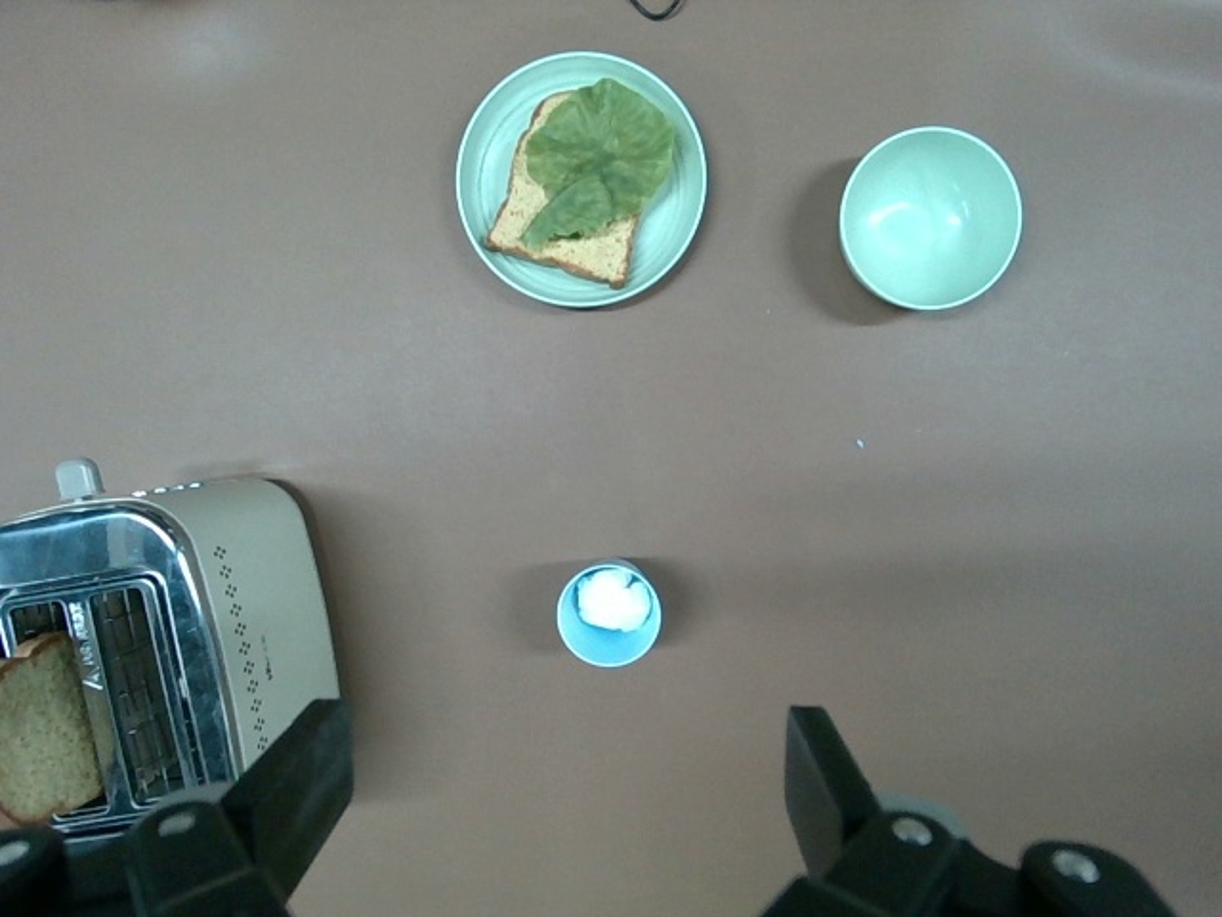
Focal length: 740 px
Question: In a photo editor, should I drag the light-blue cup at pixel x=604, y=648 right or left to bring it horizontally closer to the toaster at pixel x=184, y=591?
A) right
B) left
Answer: B)

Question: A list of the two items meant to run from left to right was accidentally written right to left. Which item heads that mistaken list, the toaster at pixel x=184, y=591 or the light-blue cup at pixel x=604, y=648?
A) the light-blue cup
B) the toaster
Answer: A)

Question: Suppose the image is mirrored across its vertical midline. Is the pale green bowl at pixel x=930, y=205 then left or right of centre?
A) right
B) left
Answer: B)

